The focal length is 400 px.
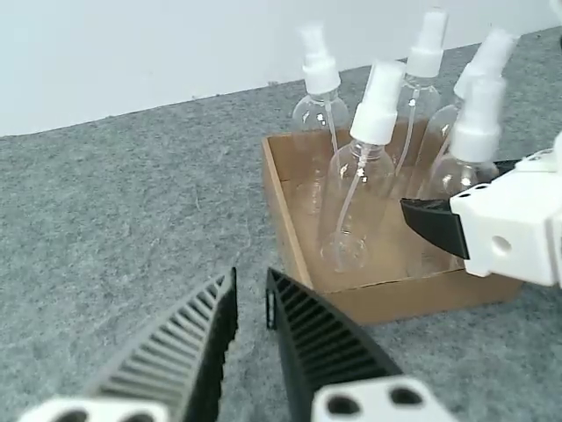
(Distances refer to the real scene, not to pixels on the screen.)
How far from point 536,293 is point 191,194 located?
0.897 ft

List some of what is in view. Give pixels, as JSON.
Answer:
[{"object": "blurred bottle", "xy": [465, 163]}]

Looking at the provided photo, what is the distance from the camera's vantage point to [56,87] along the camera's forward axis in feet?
1.517

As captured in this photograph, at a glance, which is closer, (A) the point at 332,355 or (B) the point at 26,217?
(A) the point at 332,355

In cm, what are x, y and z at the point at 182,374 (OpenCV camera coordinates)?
(-2.1, 3.3, 8.3)

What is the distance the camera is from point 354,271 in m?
0.291

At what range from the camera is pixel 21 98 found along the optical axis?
45.7cm

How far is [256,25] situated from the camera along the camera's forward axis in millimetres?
487

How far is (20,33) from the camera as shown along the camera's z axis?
1.357ft

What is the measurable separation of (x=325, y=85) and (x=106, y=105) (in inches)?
13.15

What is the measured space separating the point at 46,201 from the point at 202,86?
0.815ft

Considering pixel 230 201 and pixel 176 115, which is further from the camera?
pixel 176 115

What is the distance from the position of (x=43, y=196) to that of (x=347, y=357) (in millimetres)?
360

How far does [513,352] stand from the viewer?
0.743 ft

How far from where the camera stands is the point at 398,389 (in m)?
0.076

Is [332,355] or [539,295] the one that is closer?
[332,355]

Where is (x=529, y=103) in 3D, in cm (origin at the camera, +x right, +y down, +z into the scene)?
(27.3, -12.2, 43.6)

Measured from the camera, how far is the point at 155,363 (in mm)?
86
